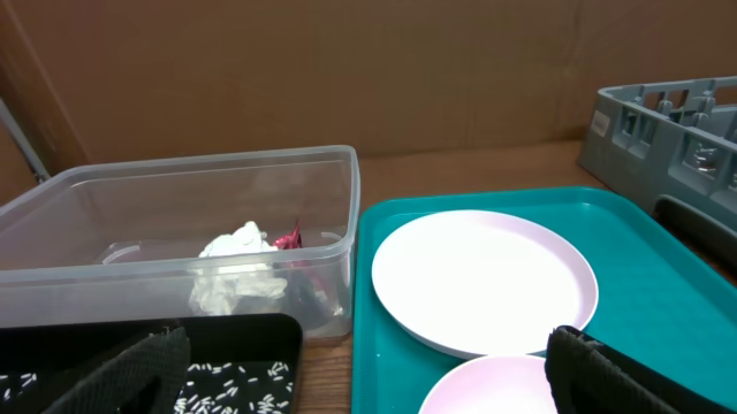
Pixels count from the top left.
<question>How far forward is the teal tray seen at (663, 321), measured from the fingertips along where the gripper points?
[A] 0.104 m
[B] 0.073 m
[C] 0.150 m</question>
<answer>C</answer>
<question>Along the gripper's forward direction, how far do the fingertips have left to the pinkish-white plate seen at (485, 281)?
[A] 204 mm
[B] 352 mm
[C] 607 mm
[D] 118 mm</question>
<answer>A</answer>
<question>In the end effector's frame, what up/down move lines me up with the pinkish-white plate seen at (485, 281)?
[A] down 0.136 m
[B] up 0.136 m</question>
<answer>A</answer>
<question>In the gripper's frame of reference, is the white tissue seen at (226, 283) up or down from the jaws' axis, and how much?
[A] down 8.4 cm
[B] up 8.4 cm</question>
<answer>A</answer>
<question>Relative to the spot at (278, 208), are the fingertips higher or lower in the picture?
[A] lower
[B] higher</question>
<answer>A</answer>
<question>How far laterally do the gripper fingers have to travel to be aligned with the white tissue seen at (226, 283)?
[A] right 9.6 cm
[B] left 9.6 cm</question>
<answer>B</answer>
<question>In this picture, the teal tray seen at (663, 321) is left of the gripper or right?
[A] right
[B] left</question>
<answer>A</answer>
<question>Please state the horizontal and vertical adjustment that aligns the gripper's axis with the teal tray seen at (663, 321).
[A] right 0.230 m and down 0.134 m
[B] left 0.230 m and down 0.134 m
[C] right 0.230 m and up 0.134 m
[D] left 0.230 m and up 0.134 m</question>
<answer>A</answer>
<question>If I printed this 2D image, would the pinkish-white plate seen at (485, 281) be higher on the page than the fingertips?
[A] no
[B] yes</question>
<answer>B</answer>
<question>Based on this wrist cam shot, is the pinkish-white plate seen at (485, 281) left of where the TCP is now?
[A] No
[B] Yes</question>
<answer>A</answer>
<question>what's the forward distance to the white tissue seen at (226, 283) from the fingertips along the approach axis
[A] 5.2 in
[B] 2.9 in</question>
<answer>A</answer>
